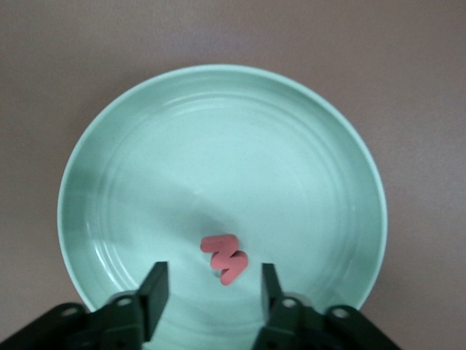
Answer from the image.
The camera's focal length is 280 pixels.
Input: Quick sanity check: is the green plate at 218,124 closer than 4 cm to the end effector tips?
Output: nope
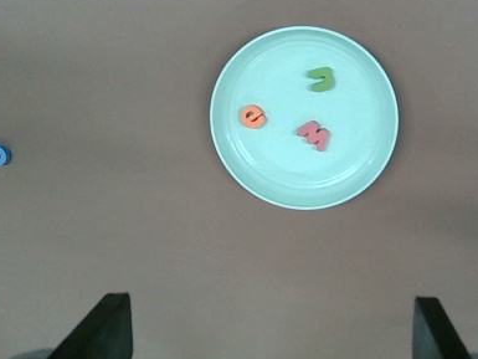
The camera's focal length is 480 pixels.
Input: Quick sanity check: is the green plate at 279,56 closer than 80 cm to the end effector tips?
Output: yep
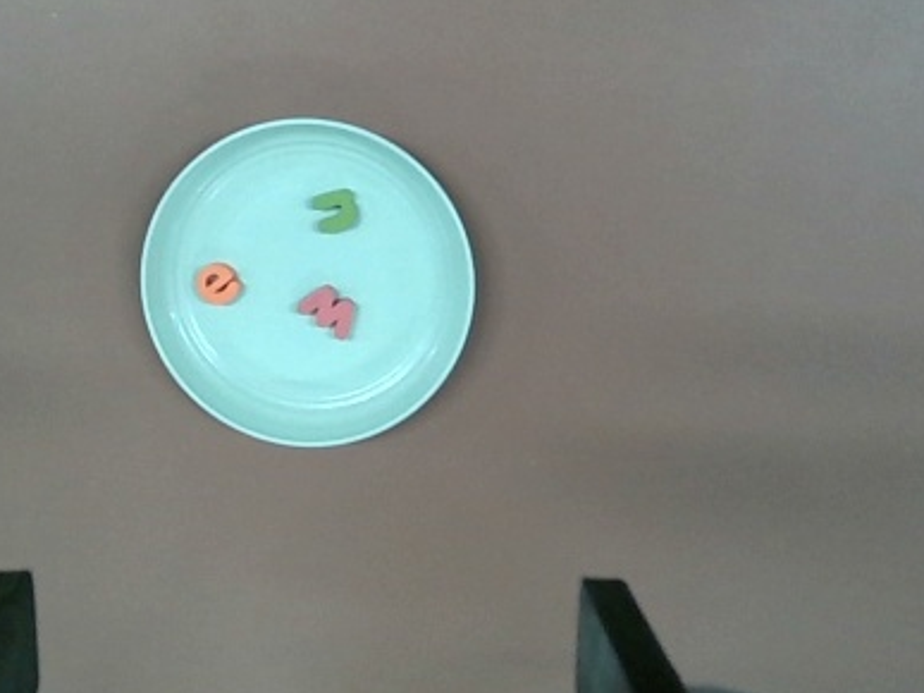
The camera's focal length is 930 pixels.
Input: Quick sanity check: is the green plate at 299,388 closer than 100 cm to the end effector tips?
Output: yep
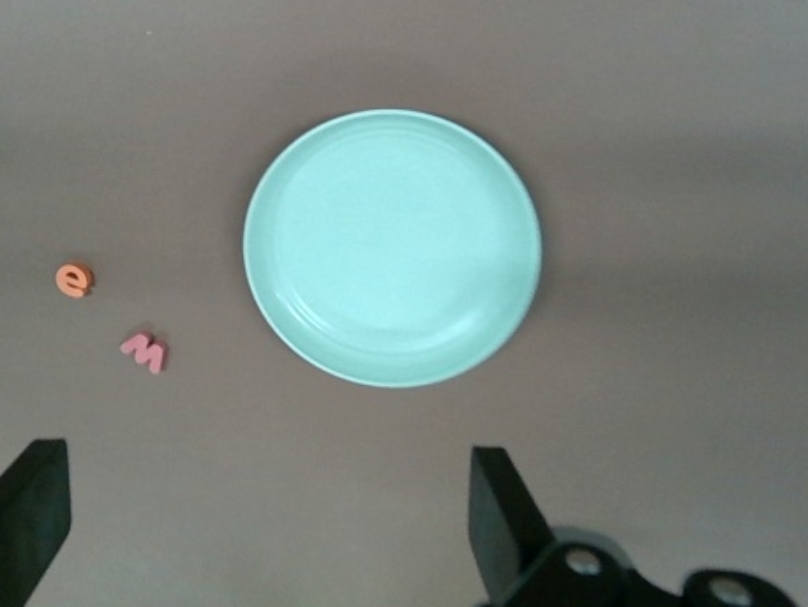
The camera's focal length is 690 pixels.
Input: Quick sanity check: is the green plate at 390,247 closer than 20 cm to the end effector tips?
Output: nope
